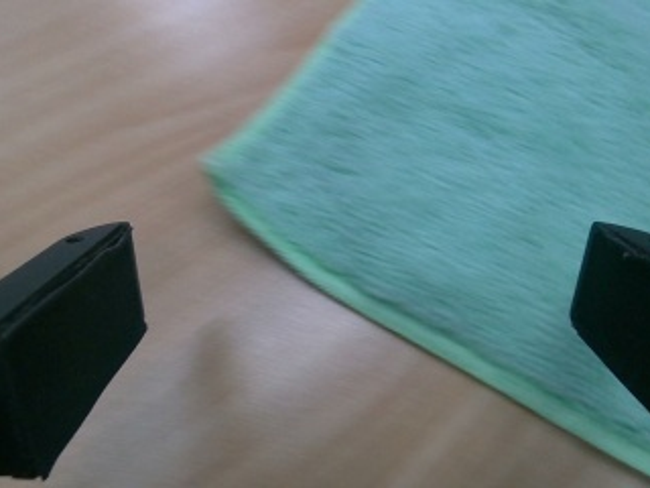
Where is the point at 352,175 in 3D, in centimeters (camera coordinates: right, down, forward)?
(0.9, -2.2, 14.0)

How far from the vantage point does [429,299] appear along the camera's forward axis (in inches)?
4.82

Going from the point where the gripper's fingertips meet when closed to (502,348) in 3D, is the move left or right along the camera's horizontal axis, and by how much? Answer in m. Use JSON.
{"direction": "right", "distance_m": 0.036}

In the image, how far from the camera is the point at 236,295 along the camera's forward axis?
125 millimetres

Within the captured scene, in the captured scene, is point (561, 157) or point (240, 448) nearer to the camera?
point (240, 448)

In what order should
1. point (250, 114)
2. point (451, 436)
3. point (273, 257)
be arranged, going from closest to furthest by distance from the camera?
point (451, 436) → point (273, 257) → point (250, 114)

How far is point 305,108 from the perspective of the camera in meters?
0.15

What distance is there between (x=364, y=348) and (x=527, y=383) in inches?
1.67

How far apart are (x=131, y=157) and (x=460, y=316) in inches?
4.53

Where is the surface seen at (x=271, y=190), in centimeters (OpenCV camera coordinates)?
(-1.7, -1.7, 13.9)

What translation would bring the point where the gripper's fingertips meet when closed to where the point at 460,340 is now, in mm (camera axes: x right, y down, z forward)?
(25, 24, 6)

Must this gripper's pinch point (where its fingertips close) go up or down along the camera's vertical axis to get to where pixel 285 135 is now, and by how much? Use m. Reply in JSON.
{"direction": "up", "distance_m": 0.038}

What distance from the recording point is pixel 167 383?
0.12m

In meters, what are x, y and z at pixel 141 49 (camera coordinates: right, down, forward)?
(-0.069, -0.073, 0.166)

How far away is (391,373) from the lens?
11.5 centimetres

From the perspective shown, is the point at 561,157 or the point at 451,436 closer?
the point at 451,436

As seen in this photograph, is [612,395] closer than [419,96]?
Yes

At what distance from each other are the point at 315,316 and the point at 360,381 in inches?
0.83

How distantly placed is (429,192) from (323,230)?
0.04m

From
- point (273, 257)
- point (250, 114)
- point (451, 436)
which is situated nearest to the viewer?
point (451, 436)

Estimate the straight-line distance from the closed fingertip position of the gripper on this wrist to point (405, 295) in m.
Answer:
0.02

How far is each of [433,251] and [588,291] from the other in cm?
4.9

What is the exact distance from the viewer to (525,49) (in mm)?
159

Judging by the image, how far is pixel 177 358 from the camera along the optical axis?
11.9 centimetres

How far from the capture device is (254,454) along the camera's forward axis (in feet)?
0.36

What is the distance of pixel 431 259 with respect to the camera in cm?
12.7

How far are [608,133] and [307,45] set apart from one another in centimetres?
10.8
